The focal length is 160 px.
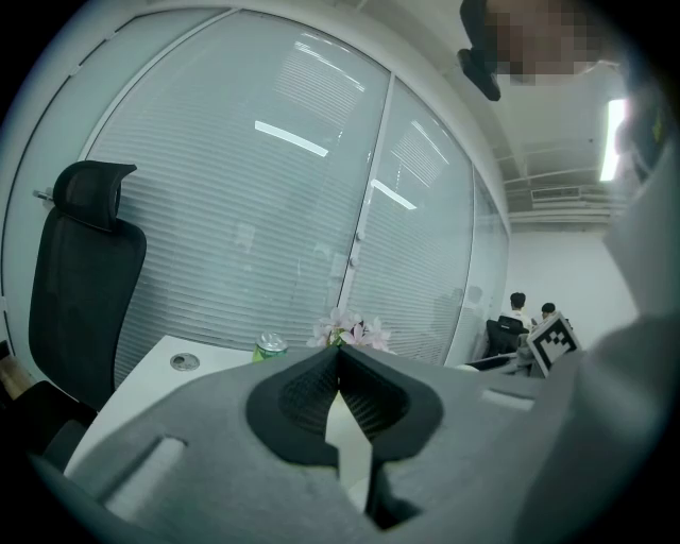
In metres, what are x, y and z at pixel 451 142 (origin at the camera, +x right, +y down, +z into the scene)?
(0.861, -0.993, 0.913)

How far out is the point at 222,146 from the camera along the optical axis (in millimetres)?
343

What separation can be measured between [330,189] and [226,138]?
379 millimetres

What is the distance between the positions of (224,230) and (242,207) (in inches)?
3.21

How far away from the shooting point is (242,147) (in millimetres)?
372

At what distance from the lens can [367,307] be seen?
622 millimetres

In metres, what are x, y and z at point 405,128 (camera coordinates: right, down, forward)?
(0.348, -0.767, 0.667)

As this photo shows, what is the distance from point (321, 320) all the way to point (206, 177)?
505 mm

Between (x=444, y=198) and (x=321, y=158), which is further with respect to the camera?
(x=444, y=198)

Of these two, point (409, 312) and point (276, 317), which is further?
point (409, 312)

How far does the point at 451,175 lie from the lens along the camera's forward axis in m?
0.892

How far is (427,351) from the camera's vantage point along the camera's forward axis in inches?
35.18

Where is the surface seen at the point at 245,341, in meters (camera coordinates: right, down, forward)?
(-0.292, 0.223, 0.427)

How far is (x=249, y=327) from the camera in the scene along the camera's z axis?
1.417 ft

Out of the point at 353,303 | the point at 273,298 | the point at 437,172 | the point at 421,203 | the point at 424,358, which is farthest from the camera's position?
the point at 424,358

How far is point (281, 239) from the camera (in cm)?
46.1

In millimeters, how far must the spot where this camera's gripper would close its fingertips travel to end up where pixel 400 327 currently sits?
720

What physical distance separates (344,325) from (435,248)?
0.758 m

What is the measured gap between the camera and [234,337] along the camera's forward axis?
1.349 feet

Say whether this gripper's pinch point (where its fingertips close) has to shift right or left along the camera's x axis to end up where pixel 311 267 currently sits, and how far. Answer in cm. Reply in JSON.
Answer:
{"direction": "left", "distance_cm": 10.2}

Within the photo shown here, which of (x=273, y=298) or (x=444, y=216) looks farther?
(x=444, y=216)

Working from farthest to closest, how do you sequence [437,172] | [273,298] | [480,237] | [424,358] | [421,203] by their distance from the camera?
[480,237]
[424,358]
[437,172]
[421,203]
[273,298]

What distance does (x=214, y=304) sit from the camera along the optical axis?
1.257 feet

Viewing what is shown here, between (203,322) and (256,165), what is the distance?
0.491 m

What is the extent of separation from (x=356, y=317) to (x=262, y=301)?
28.9cm

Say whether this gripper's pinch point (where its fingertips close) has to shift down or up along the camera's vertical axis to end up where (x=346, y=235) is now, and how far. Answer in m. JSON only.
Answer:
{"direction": "up", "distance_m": 0.174}

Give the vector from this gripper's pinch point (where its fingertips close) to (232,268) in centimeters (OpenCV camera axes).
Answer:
(-31.5, -5.6, 29.3)
